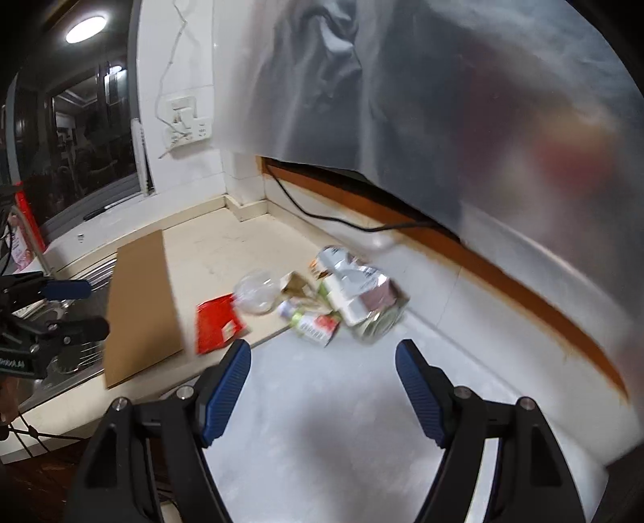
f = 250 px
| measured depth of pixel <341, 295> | 318 mm |
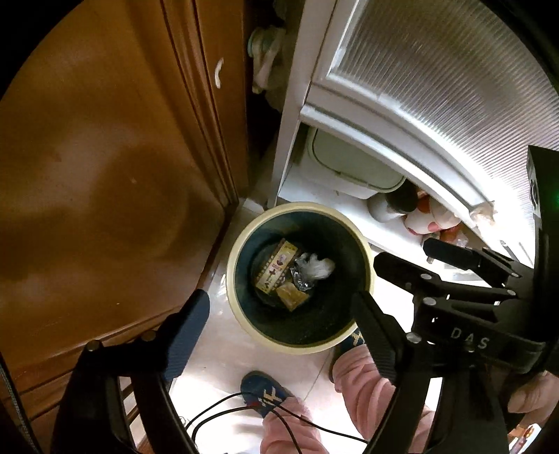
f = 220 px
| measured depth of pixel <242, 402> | 486 mm |
